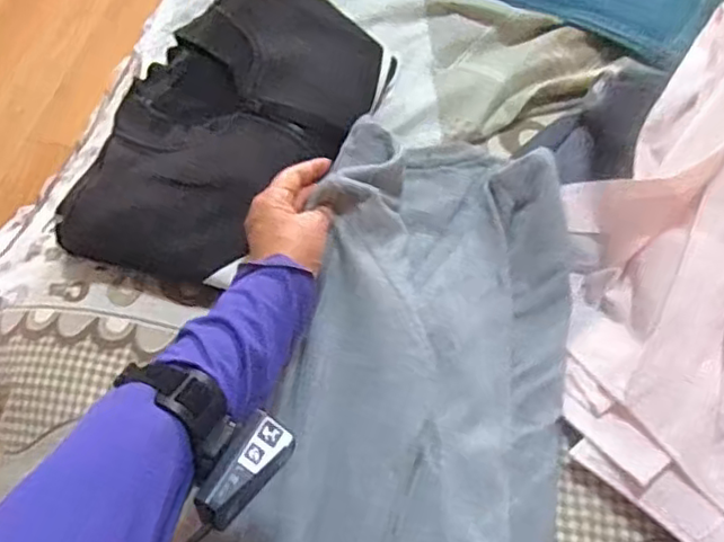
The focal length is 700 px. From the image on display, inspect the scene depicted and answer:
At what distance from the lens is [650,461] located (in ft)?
1.72

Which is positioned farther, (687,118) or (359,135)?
(359,135)

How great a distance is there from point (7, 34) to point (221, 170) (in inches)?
54.31

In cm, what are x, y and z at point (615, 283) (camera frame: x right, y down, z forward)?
(20.6, 0.9, 61.2)

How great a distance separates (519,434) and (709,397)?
134 millimetres

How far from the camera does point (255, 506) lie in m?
0.51

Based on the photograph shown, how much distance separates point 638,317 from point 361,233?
230 mm

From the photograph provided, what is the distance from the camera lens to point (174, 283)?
62.4cm

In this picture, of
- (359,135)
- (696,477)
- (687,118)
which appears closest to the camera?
(696,477)

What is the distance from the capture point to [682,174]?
0.56 meters

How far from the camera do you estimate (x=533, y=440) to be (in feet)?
1.84

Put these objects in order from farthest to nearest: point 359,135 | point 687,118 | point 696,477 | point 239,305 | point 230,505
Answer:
point 359,135 > point 687,118 > point 696,477 > point 239,305 > point 230,505

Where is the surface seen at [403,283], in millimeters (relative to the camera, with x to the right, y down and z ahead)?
(30, 10, 589)

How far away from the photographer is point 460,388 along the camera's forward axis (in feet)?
1.87

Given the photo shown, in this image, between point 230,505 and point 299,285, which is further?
point 299,285

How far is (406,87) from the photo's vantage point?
0.73 meters

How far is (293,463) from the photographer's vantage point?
1.700ft

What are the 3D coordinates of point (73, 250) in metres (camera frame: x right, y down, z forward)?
(-0.276, -0.019, 0.633)

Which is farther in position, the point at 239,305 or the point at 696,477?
the point at 696,477

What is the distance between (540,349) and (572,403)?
51 mm

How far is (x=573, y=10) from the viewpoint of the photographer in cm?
79.5

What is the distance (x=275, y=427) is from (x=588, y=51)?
57.2cm

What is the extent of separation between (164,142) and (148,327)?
184 mm
